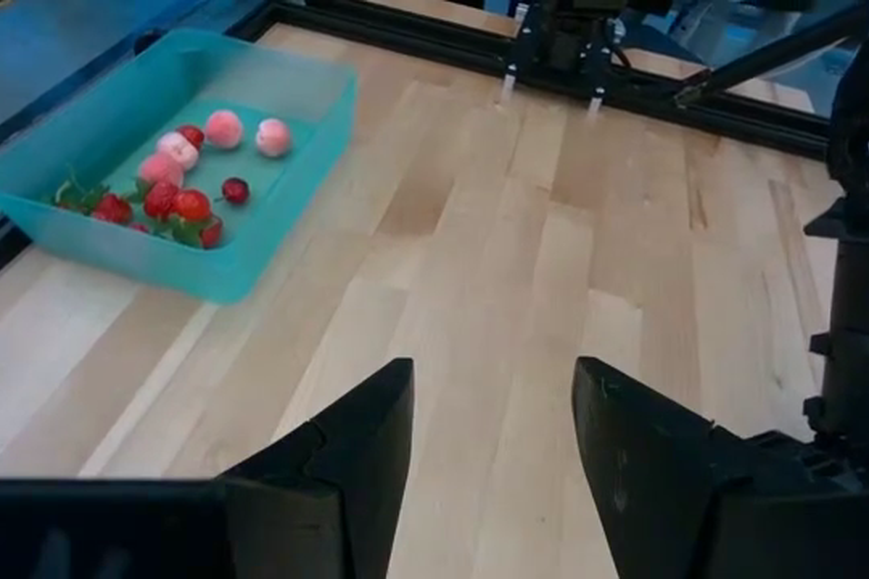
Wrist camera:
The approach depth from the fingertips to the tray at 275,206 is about 29.3 centimeters.
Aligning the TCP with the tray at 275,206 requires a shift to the left.
